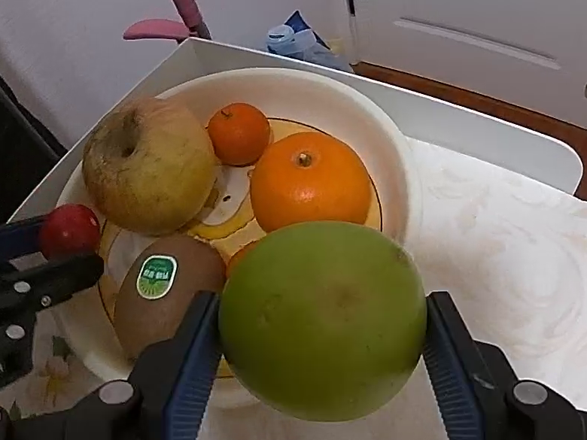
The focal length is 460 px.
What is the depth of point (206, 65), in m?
0.309
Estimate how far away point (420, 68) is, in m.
1.347
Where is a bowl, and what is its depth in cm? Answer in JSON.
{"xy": [299, 99], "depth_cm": 26.3}
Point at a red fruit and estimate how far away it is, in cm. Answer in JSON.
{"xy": [68, 229], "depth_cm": 18.7}
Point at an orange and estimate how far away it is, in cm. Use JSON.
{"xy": [307, 177], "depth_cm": 19.7}
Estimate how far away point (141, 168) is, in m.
0.198
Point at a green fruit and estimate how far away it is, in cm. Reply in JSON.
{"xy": [323, 310], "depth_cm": 9.6}
